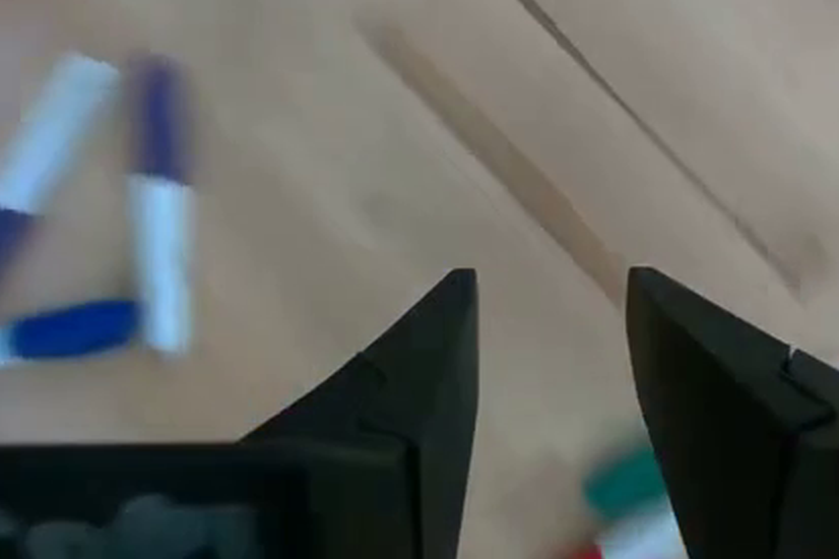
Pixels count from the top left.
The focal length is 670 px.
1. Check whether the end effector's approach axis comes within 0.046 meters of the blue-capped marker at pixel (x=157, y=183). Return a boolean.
false
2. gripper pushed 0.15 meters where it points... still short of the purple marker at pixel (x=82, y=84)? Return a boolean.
false
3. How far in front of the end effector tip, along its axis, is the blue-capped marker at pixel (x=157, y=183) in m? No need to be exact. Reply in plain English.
For the fingertips to be even with the blue-capped marker at pixel (x=157, y=183), the arm must advance 0.09 meters.
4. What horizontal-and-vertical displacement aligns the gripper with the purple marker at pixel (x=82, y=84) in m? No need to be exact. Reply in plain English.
The sideways and vertical offset from the gripper's axis to the purple marker at pixel (x=82, y=84) is 0.14 meters to the left and 0.02 meters up.
